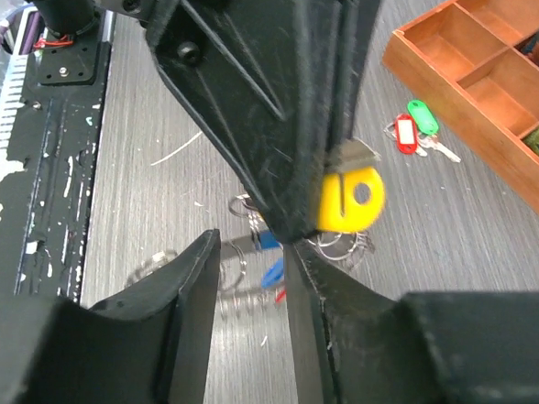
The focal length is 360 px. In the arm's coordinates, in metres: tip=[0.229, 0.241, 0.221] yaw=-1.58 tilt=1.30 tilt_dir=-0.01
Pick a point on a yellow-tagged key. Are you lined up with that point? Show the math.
Yellow-tagged key: pixel (351, 197)
Going straight down, the gripper lands at: (251, 238)
Offset right in the image ≈ 0.028 m
Offset up in the image ≈ -0.005 m, ignoring height (the point only appears above the landing spot because of the viewpoint)
Image right, in the arm's axes = (cos(yaw), sin(yaw)) = (cos(-1.58), sin(-1.58)) = (-0.009, -1.000)
Image up, in the arm's axes = (-sin(yaw), cos(yaw)) = (1.000, -0.009)
Move = offset right × image right + offset up × image up = 0.028 × (-0.009, -1.000) + (-0.005) × (1.000, -0.009) = (-0.005, -0.028) m
Target = tip + move = (0.229, 0.241) + (-0.005, -0.028) = (0.224, 0.213) m
Distance to move = √((-0.005)² + (-0.028)²) = 0.028 m
Lined up (within 0.02 m)? 0.028 ≥ 0.02, so no
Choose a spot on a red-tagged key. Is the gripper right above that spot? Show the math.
Red-tagged key: pixel (405, 136)
Going straight down, the gripper lands at: (251, 238)
Offset right in the image ≈ 0.170 m
Offset up in the image ≈ 0.178 m
Image right, in the arm's axes = (cos(yaw), sin(yaw)) = (cos(-1.58), sin(-1.58)) = (-0.009, -1.000)
Image up, in the arm's axes = (-sin(yaw), cos(yaw)) = (1.000, -0.009)
Move = offset right × image right + offset up × image up = 0.170 × (-0.009, -1.000) + 0.178 × (1.000, -0.009) = (0.176, -0.172) m
Target = tip + move = (0.229, 0.241) + (0.176, -0.172) = (0.405, 0.069) m
Distance to move = √(0.176² + (-0.172)²) = 0.246 m
Lined up (within 0.02 m)? 0.246 ≥ 0.02, so no
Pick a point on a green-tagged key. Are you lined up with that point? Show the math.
Green-tagged key: pixel (420, 116)
Going straight down, the gripper lands at: (251, 238)
Offset right in the image ≈ 0.191 m
Offset up in the image ≈ 0.204 m
Image right, in the arm's axes = (cos(yaw), sin(yaw)) = (cos(-1.58), sin(-1.58)) = (-0.009, -1.000)
Image up, in the arm's axes = (-sin(yaw), cos(yaw)) = (1.000, -0.009)
Move = offset right × image right + offset up × image up = 0.191 × (-0.009, -1.000) + 0.204 × (1.000, -0.009) = (0.202, -0.193) m
Target = tip + move = (0.229, 0.241) + (0.202, -0.193) = (0.431, 0.048) m
Distance to move = √(0.202² + (-0.193)²) = 0.279 m
Lined up (within 0.02 m)? 0.279 ≥ 0.02, so no
